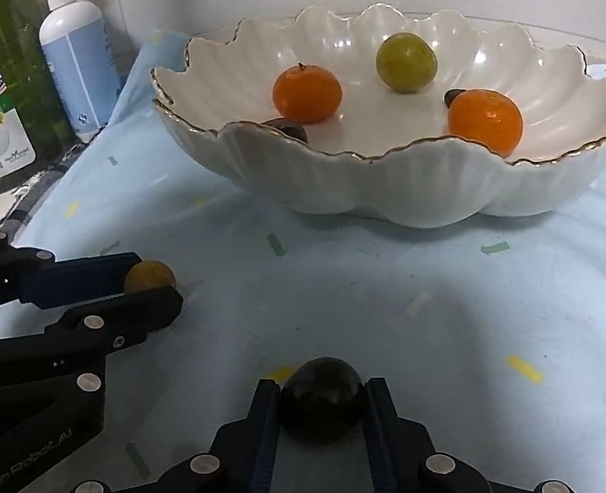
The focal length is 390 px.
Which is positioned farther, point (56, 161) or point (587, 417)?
point (56, 161)

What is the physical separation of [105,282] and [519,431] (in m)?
0.171

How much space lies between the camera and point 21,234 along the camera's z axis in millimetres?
214

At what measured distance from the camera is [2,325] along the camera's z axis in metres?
0.162

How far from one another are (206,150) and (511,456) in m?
0.163

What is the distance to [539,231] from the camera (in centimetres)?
17.1

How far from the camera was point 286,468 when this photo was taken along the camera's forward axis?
0.109 meters

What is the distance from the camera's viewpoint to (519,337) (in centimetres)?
13.2

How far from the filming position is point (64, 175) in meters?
0.259

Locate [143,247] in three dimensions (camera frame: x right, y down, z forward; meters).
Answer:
(-0.082, -0.001, 0.190)

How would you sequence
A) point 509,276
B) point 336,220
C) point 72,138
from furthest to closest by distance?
1. point 72,138
2. point 336,220
3. point 509,276

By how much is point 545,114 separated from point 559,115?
1.3cm

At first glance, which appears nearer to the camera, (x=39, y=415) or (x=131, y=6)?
(x=39, y=415)

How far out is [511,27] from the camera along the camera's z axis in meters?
0.254

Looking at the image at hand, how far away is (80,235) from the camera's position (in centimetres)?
20.6

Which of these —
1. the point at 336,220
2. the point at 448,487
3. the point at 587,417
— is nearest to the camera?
the point at 448,487

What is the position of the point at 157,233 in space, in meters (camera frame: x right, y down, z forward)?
(-0.077, -0.008, 0.198)

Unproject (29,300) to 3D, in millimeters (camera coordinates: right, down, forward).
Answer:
(-107, 18, 124)

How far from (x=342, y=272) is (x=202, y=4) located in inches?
11.96

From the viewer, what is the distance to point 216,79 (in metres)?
0.254

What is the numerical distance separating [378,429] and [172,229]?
0.496 ft

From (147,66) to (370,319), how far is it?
0.308 metres

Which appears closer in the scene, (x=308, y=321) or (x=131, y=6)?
(x=308, y=321)
